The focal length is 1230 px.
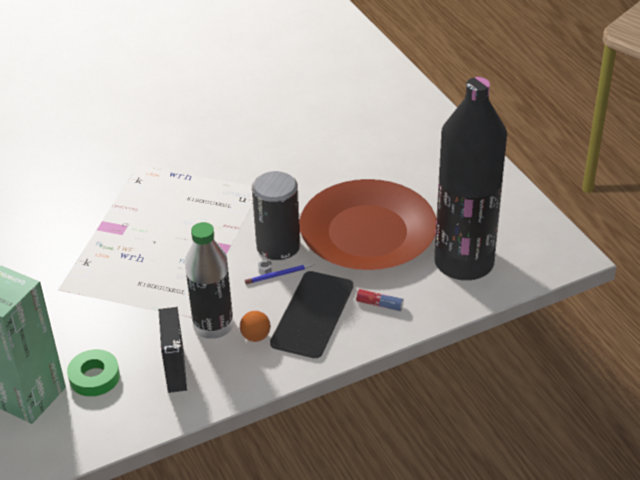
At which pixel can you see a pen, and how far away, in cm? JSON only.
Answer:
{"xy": [277, 273], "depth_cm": 177.4}

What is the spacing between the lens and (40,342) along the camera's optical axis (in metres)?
1.541

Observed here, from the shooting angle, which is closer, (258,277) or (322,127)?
(258,277)

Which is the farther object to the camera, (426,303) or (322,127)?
(322,127)

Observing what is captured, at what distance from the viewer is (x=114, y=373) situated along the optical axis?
1.622 meters

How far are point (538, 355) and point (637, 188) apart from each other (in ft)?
2.132

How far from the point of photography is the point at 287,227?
1.761m

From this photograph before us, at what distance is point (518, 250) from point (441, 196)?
18.6 centimetres

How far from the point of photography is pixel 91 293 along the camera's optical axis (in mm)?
1762

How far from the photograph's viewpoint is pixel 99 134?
2042mm

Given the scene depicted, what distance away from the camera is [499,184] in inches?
65.72

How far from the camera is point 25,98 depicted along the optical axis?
6.966 feet

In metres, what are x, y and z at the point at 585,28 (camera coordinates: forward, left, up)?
(3.659, -0.790, 0.629)

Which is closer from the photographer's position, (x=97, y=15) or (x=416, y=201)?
(x=416, y=201)

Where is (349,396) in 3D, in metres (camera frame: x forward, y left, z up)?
(2.618, -0.063, -0.333)

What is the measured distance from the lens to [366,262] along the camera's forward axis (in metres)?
1.780

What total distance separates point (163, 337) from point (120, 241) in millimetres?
307

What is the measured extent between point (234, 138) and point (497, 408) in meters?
0.921
